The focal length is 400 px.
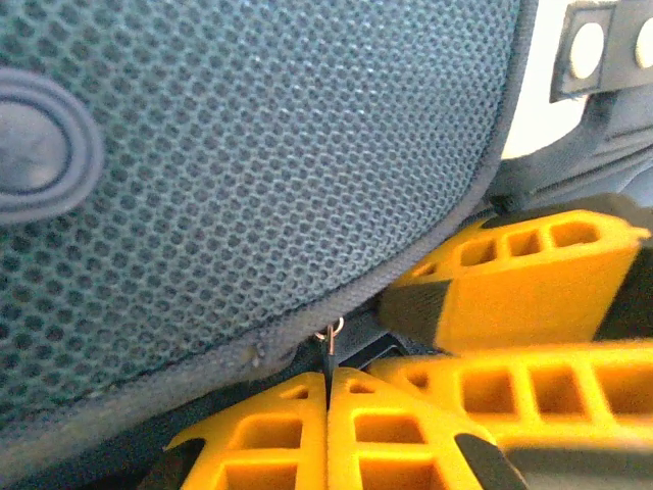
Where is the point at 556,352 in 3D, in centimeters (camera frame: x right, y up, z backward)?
(4.5, -2.1, -7.6)

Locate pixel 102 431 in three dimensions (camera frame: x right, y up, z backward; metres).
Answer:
(-0.034, -0.029, -0.061)

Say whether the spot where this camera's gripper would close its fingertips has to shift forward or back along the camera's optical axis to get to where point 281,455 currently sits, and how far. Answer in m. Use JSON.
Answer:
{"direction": "back", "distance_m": 0.034}

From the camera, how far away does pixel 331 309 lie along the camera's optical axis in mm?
79

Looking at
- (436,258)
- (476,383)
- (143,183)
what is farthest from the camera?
(436,258)

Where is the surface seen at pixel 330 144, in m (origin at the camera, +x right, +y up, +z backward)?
(0.001, 0.018, -0.074)

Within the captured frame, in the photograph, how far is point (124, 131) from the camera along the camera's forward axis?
0.189 ft

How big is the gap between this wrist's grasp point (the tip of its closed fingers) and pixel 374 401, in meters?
0.02

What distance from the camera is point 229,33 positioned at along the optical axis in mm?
62

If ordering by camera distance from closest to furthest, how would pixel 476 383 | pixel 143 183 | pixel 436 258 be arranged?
pixel 143 183 → pixel 476 383 → pixel 436 258

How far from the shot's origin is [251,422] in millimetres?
71

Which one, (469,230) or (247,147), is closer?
(247,147)

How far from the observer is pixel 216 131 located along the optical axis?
0.211 ft

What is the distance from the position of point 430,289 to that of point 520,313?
0.082ft

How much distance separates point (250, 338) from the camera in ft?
0.24

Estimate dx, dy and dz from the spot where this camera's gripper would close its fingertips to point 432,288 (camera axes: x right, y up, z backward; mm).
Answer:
(28, 22, -12)

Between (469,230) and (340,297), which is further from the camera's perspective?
(469,230)

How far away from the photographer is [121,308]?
0.06 metres

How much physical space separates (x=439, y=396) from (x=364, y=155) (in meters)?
0.05

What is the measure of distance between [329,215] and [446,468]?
0.04 m

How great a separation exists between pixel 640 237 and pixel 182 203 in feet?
0.33

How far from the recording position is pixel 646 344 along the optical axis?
0.07 metres

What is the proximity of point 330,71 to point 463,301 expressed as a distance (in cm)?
6.8

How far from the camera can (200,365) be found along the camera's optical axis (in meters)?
0.07

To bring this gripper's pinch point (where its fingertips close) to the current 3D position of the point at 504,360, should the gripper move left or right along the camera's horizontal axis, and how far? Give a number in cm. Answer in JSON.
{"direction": "right", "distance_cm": 3.5}

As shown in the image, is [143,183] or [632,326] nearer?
[143,183]
